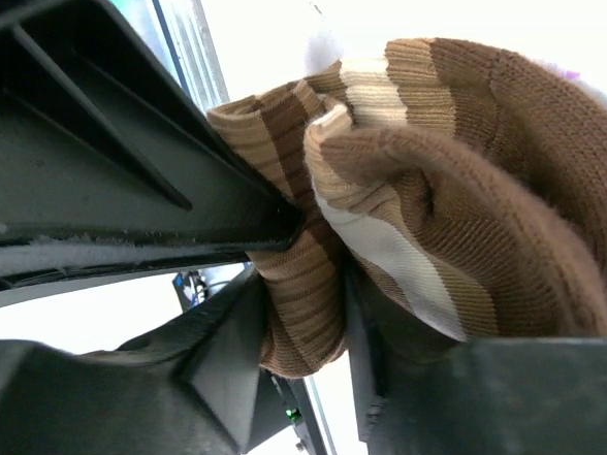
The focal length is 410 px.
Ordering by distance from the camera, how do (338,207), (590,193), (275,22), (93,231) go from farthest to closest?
(275,22) → (338,207) → (93,231) → (590,193)

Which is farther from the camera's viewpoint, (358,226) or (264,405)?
(264,405)

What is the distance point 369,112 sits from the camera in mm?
102

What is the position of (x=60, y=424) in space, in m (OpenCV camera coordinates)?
(-0.024, 0.020, 0.041)

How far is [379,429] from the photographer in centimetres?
7.1

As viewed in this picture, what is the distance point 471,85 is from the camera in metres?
0.074

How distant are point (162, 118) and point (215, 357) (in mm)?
64

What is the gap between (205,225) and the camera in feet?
0.335

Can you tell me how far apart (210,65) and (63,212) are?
166mm

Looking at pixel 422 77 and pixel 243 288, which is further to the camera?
pixel 243 288

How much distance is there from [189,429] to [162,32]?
0.279 metres

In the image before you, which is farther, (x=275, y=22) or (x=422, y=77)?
(x=275, y=22)

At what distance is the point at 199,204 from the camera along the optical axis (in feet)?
0.340

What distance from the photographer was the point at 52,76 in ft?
0.272

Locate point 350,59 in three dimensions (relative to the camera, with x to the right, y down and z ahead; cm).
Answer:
(1.2, -4.3, 10.2)

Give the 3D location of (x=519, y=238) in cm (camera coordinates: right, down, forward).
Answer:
(3.8, 0.2, 7.0)

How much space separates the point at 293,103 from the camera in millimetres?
106

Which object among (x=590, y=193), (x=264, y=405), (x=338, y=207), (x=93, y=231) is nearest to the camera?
(x=590, y=193)

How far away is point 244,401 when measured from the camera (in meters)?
0.112

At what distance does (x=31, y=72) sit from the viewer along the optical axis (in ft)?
0.272

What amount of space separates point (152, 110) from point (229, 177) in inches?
1.04

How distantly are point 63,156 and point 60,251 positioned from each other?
2.3cm
